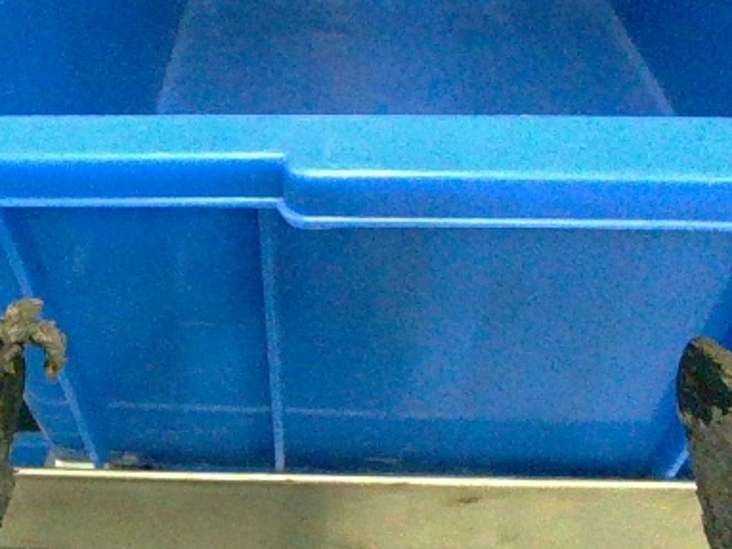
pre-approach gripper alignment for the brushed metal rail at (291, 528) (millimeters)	left 7, down 183
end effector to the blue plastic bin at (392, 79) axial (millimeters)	404
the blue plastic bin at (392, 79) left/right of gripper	right
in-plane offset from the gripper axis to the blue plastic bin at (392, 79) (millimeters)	right 61, down 127
